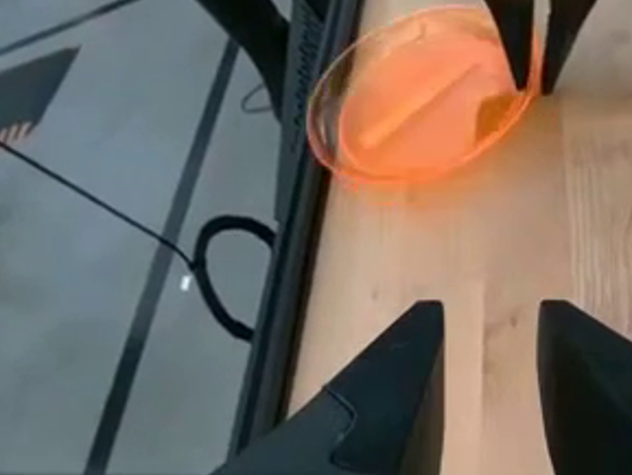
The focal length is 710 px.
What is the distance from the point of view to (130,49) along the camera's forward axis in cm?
303.1

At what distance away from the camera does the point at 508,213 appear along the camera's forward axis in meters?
0.389

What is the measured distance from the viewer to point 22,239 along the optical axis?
2607 mm

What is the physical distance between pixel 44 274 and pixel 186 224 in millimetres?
563

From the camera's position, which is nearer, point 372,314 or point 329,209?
point 372,314

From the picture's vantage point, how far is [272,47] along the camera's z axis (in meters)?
1.711

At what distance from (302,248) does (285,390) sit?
0.091 metres

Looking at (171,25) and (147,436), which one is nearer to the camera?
(147,436)

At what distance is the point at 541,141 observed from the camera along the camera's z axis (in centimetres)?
40.1

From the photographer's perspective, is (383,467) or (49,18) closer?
(383,467)

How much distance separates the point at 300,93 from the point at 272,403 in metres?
0.283

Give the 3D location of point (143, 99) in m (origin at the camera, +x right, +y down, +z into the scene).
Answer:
(-0.620, -0.508, 2.726)

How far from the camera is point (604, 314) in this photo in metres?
0.325

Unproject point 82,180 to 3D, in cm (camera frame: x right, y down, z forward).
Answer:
(-79.8, -20.0, 262.5)

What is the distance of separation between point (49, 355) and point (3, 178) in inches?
41.84

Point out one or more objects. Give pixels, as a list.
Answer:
- dark frame rail [309,58]

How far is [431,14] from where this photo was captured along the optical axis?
0.516 m

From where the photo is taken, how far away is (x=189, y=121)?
247.0cm
